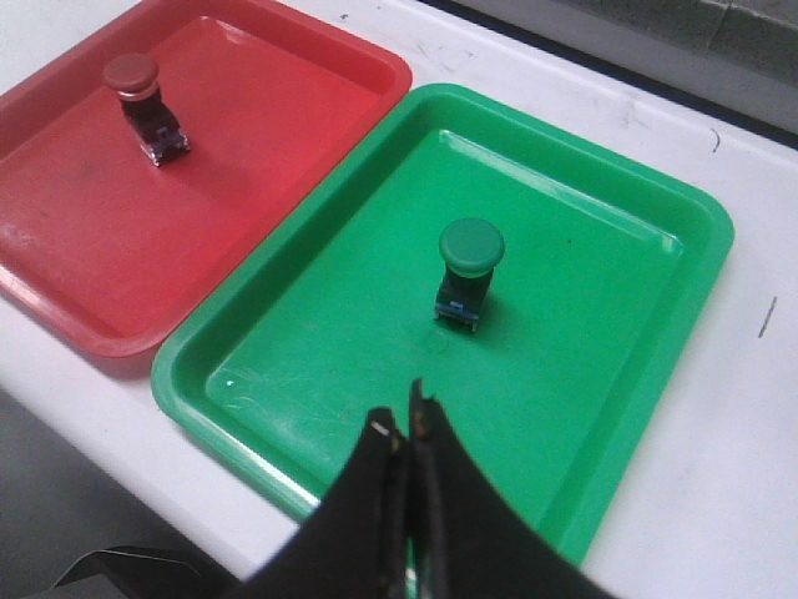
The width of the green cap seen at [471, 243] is 36 millimeters.
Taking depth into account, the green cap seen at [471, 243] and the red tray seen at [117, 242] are 258 millimeters apart.
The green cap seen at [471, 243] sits 352 millimeters from the camera.
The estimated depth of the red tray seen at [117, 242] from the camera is 441 millimeters.
